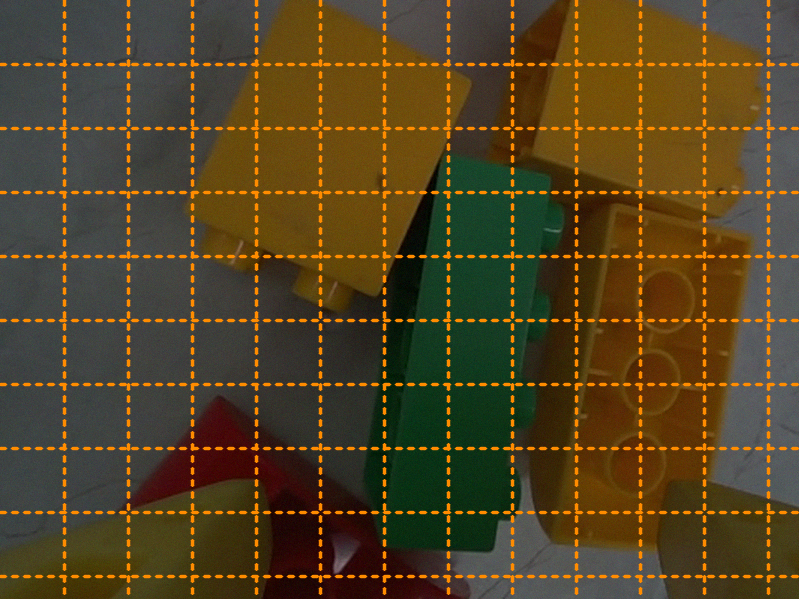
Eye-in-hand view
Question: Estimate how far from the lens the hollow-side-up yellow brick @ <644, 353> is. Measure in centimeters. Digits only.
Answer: 12.2

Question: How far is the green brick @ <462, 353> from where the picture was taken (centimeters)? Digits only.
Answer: 10.5

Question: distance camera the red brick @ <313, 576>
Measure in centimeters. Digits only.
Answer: 11.4

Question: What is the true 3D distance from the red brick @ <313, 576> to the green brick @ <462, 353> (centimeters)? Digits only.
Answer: 4.9

